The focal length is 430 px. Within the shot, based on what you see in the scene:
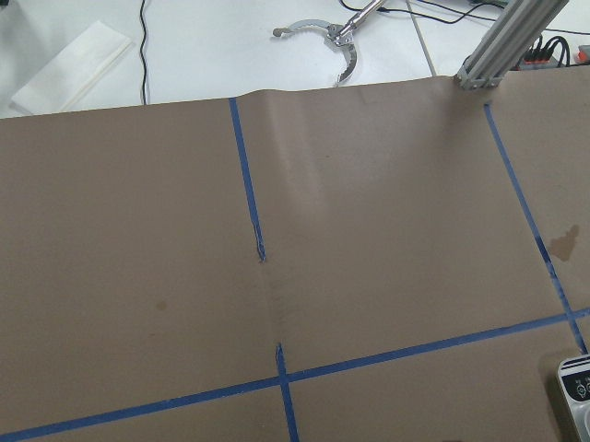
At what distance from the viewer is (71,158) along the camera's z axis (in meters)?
0.572

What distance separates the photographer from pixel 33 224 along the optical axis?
21.09 inches

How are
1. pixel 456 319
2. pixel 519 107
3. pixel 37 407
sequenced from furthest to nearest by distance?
pixel 519 107, pixel 456 319, pixel 37 407

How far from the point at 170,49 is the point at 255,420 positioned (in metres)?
0.641

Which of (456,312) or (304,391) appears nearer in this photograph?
(304,391)

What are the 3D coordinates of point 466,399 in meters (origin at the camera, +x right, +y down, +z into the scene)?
(0.210, 0.217, 0.528)

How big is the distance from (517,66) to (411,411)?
646 millimetres

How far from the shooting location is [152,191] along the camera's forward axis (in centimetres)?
57.0

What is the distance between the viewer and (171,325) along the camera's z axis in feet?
1.690

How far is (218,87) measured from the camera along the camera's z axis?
76.4 cm

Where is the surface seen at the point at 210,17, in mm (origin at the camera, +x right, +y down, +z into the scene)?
(-161, -393, 815)

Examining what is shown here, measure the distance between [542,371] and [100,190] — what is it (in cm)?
62.1

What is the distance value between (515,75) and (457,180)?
24.2 cm

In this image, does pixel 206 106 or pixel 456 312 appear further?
pixel 206 106

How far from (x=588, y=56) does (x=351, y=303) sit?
28.55 inches

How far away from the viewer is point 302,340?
1.733ft

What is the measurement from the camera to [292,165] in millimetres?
610

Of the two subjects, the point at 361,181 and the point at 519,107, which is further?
the point at 519,107

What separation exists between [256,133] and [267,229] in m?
0.149

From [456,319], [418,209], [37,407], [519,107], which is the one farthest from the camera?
[519,107]

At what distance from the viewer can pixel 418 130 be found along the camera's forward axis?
2.152ft

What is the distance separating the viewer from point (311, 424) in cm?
49.7

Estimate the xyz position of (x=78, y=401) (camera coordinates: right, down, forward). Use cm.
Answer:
(-24.1, 19.8, 47.5)
